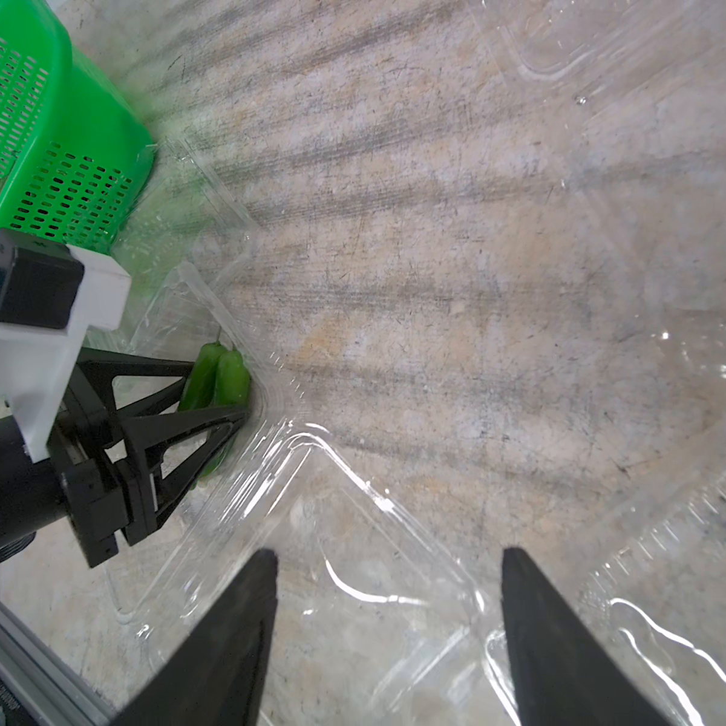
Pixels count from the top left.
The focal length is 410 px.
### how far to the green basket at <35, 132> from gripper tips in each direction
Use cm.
Left: 25.7 cm; up: 8.7 cm; forward: 26.2 cm.

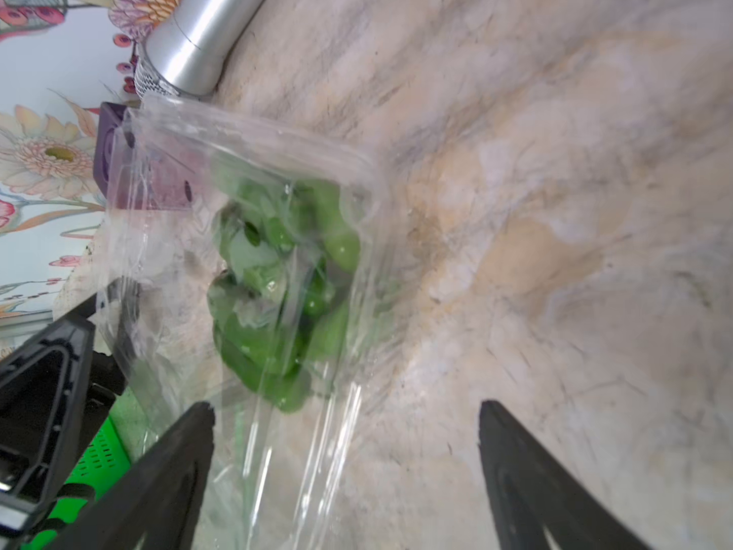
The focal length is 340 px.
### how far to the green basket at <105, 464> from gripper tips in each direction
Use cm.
Left: 25.0 cm; down: 27.0 cm; forward: 15.1 cm.

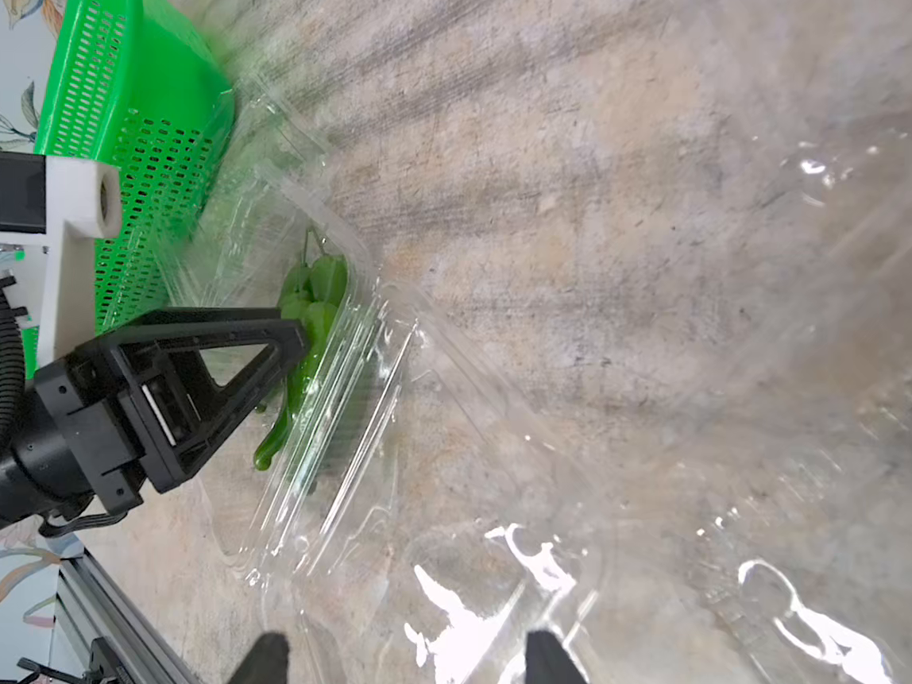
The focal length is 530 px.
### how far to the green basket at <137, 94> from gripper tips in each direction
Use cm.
Left: 19.2 cm; up: 8.0 cm; forward: 35.7 cm.

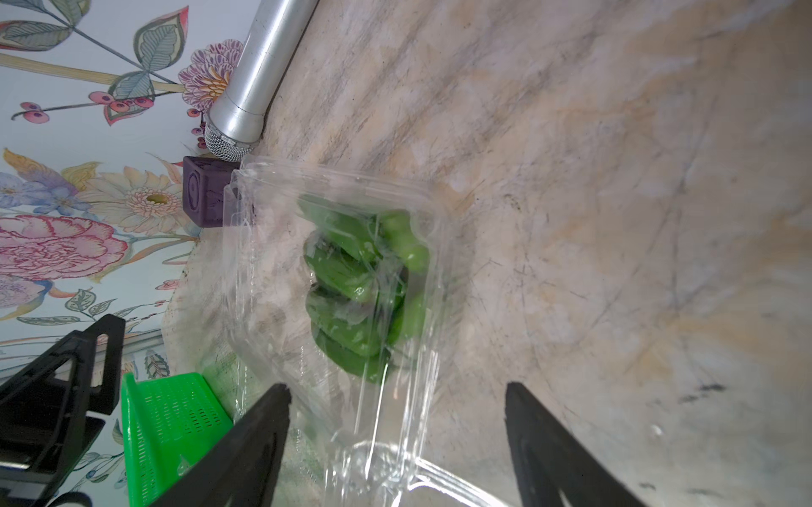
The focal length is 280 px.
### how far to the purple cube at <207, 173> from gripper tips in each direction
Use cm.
Left: 18.2 cm; up: 2.2 cm; forward: 20.5 cm.

